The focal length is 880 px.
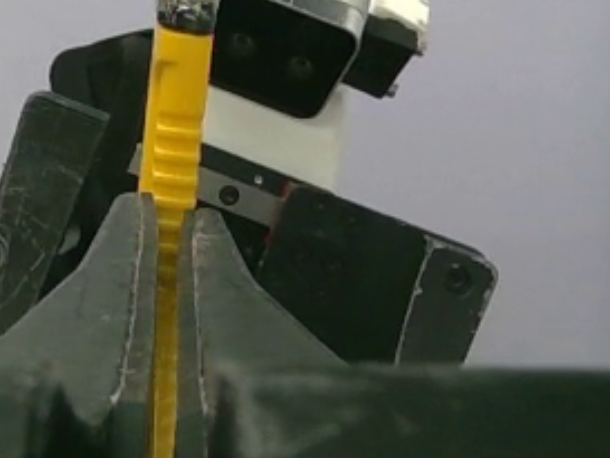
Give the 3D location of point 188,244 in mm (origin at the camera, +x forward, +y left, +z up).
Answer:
(126, 17, -2)

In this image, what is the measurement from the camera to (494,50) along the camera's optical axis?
882 millimetres

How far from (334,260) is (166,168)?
0.373 feet

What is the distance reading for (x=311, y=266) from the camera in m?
0.25

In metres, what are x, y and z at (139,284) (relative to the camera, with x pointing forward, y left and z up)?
(0.107, 0.020, -0.007)

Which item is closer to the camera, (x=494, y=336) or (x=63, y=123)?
(x=63, y=123)

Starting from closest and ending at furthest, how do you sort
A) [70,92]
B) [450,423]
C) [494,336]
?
1. [450,423]
2. [70,92]
3. [494,336]

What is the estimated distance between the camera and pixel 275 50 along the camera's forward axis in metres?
0.24

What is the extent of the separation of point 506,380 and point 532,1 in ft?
2.99

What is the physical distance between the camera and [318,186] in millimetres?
261

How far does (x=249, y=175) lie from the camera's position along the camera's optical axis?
255mm

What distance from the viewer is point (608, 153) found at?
967mm

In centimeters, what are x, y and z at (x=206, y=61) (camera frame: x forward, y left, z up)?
(14.2, 1.6, 2.8)

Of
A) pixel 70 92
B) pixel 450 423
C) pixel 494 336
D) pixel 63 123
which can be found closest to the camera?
pixel 450 423

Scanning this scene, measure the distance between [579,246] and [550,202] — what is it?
0.06 m

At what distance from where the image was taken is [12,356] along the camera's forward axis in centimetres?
8.4

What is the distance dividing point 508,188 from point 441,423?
90.7 cm

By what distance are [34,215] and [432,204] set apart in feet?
2.25

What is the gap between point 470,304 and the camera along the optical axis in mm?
247

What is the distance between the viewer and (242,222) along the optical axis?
0.25 metres

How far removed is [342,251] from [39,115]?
0.09 meters
